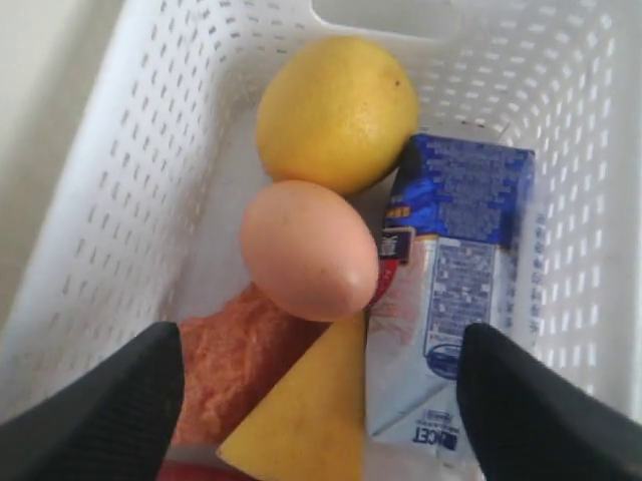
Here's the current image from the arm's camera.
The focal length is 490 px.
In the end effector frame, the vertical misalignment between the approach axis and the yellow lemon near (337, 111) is 49 mm up.
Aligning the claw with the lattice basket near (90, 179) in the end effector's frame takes 64 mm left and 36 mm up.
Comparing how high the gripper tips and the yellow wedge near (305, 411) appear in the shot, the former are higher.
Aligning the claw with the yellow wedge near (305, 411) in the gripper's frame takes 6 mm left and 41 mm down.
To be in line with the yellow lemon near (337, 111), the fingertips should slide 6 mm right.
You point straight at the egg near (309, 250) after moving 4 mm left and 9 mm up.
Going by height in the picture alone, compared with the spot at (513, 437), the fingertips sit higher.
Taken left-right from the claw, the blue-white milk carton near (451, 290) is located 41 mm right.
